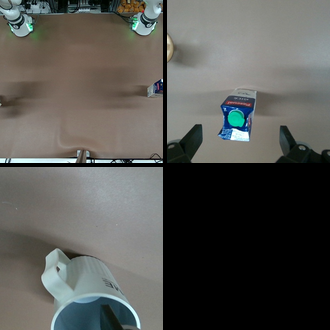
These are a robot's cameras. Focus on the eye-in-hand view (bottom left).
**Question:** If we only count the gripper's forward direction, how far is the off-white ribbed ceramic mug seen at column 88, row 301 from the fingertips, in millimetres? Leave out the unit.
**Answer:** 86

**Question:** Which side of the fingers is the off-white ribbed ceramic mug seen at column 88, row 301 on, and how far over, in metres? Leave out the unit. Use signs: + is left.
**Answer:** -0.053

